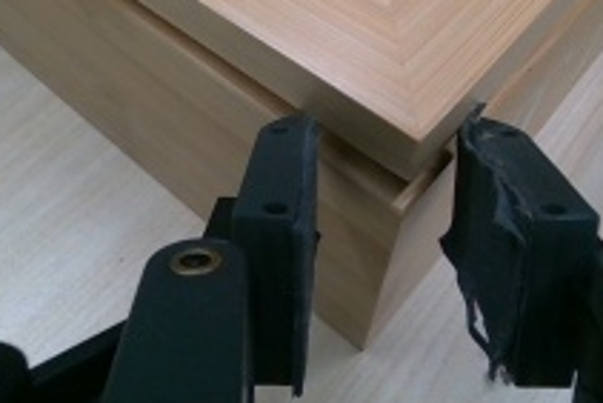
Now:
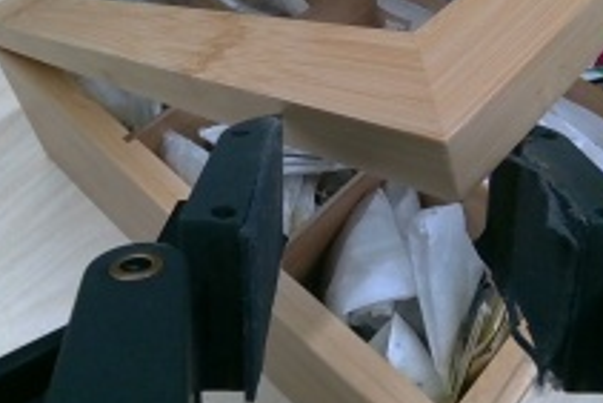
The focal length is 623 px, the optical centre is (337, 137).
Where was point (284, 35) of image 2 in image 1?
moved
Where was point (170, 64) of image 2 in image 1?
moved
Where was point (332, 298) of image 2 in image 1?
hidden
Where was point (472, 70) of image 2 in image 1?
moved
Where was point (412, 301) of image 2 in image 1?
hidden
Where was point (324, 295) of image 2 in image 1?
hidden
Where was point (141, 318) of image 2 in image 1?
on the gripper
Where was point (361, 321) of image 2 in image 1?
hidden
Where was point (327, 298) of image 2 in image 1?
hidden
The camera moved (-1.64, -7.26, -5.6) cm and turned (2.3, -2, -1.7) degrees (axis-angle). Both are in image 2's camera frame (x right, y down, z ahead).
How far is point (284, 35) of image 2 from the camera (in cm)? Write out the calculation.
Match in image 1: it moved, so can't triangulate
Depth ≈ 13.9 cm
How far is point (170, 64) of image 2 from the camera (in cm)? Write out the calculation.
Match in image 1: it moved, so can't triangulate
Depth ≈ 16.1 cm
